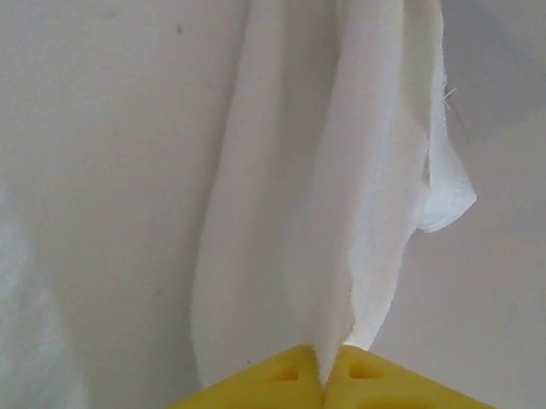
What's the depth to pixel (428,371)? 166 millimetres.
distance camera pixel (103,283) 128 millimetres.
Distance between pixel (520,274) and pixel (39,201) please 184 millimetres.
Pixel (520,274) is how far from the camera? 209 millimetres.
the depth at pixel (225,158)? 158 millimetres.
Compared with pixel (298,264), is pixel (39,201) farther from the camera? Reply YES or NO. NO.
What's the depth to pixel (421,136)? 150 millimetres.
